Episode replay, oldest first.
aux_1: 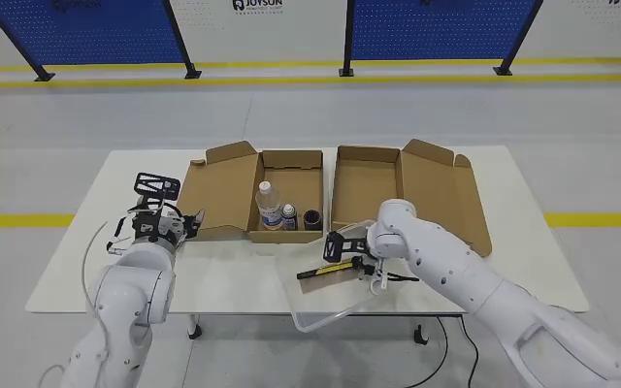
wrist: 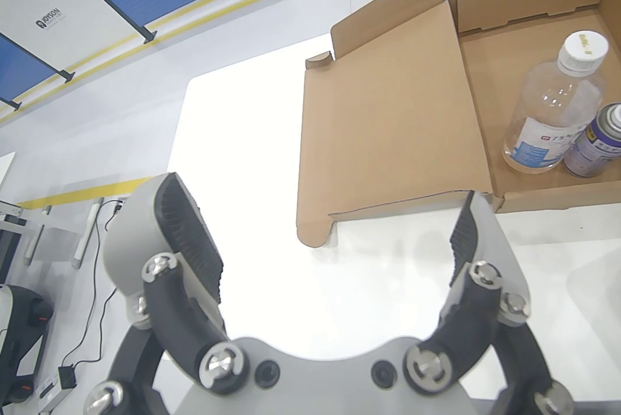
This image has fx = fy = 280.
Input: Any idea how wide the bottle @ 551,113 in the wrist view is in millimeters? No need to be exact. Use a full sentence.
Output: The bottle @ 551,113 in the wrist view is roughly 62 mm across.
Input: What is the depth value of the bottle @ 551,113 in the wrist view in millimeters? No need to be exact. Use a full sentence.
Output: The estimated depth of the bottle @ 551,113 in the wrist view from the camera is 236 mm.
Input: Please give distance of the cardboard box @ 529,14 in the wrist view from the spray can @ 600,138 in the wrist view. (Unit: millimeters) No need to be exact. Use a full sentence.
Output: distance from the cardboard box @ 529,14 in the wrist view to the spray can @ 600,138 in the wrist view is roughly 257 mm
